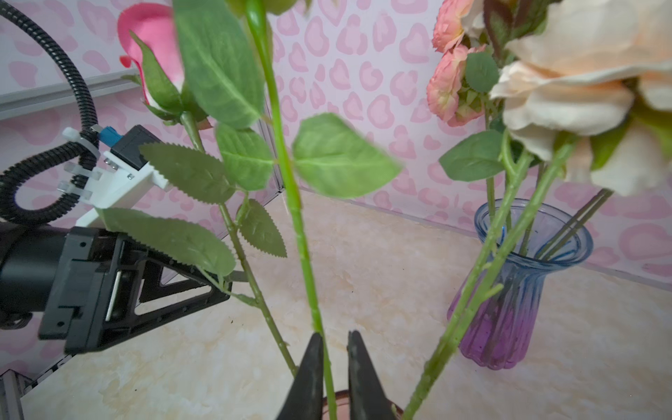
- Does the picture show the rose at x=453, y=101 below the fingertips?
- no
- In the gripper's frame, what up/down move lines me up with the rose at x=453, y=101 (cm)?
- 7.2 cm up
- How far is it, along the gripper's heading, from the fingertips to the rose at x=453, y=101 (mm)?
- 212 mm
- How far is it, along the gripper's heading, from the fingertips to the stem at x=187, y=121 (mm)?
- 89 mm
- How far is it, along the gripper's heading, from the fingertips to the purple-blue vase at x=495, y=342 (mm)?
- 137 mm
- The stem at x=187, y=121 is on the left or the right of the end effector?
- left
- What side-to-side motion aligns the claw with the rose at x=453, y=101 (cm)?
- 13.2 cm to the right
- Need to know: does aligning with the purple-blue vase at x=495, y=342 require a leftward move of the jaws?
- no
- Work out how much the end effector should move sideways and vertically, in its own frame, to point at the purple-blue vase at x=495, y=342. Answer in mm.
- 213 mm to the right / 192 mm down
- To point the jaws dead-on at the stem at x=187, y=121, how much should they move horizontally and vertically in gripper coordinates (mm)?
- 86 mm to the left / 69 mm up
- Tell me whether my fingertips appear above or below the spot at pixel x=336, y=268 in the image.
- below
